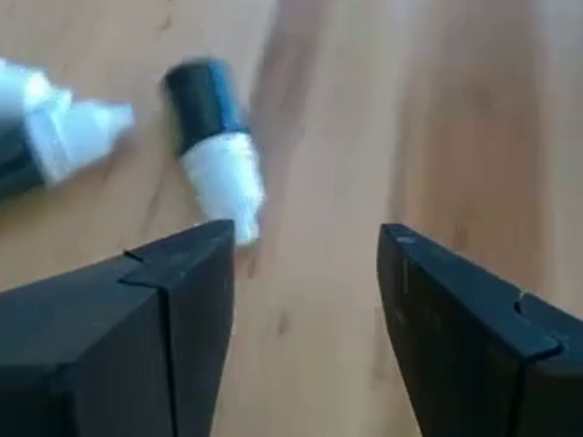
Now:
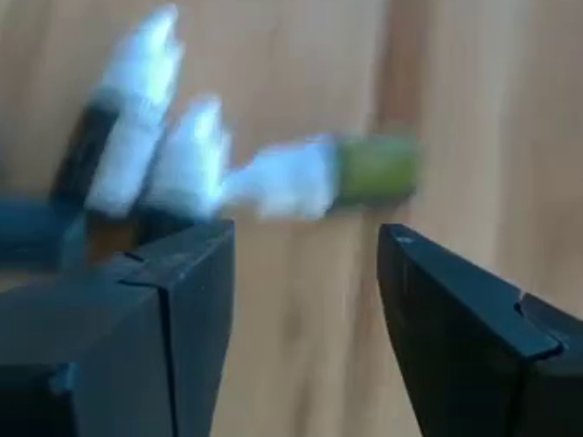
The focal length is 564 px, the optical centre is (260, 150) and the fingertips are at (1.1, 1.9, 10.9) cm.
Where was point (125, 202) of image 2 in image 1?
out of view
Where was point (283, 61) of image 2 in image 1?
[171, 42]
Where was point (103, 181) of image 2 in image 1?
out of view
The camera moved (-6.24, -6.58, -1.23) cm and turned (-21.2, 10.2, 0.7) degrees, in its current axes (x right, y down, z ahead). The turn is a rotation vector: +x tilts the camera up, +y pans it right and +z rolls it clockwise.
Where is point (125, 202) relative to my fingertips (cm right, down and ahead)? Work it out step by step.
Same point in image 1: out of view, so can't triangulate
Depth by eye ~ 12.3 cm
Right of the camera = (x - centre x) * depth / focal length = (125 - 260) * 12.3 / 564 = -2.9 cm
Down from the camera = (y - centre y) * depth / focal length = (202 - 150) * 12.3 / 564 = 1.1 cm
From the fingertips = (right, down, depth) - fingertips = (-2.9, 1.1, 12.3) - (1.1, 1.9, 10.9) = (-4.0, -0.8, 1.4) cm
Between the fingers? no
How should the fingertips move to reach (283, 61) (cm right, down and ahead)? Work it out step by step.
Same point in image 1: (171, 42)
Lens distortion: small
Without the rotation = (171, 42) rotated by (21.2, -10.2, -0.7) degrees = (36, -214)
Disparity in y = -214 - 61 = -275 px
Pixels from centre = -214 - 150 = -364 px
Depth = (focal length * move down - pixels from centre * move ahead) / disparity = (564 * (-6.58) - (-364) * (-1.23)) / (-275) = (-3711.12 - 447.72) / (-275) = -4158.84 / (-275) = 15.1 cm
Right of the camera = (x - centre x) * depth / focal length = (283 - 260) * 15.1 / 564 = 0.6 cm
Down from the camera = (y - centre y) * depth / focal length = (61 - 150) * 15.1 / 564 = -2.4 cm
From the fingertips = (right, down, depth) - fingertips = (0.6, -2.4, 15.1) - (1.1, 1.9, 10.9) = (-0.5, -4.3, 4.2) cm
Between the fingers? no
